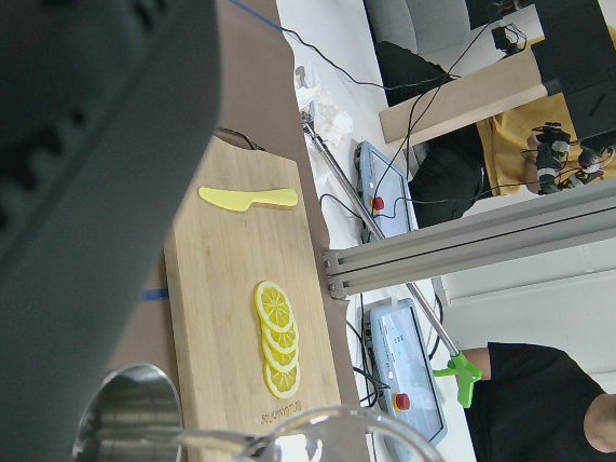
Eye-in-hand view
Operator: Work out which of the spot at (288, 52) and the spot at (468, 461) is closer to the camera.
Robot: spot at (288, 52)
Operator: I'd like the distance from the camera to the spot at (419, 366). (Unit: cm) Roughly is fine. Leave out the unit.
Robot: 106
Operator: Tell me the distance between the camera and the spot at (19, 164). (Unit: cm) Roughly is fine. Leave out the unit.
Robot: 8
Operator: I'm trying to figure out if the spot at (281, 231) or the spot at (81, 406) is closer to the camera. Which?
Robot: spot at (81, 406)
